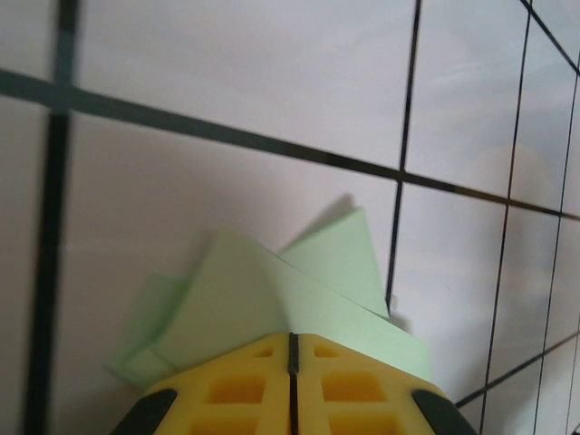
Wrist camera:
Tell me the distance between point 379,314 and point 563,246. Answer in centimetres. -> About 22.4 cm, straight-line.
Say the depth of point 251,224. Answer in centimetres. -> The depth is 8.6 cm.
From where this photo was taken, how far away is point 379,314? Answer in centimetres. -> The camera is 12.2 cm from point 379,314.
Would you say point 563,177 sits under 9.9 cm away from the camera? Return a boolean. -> false
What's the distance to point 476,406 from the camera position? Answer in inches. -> I'd estimate 7.2 in.
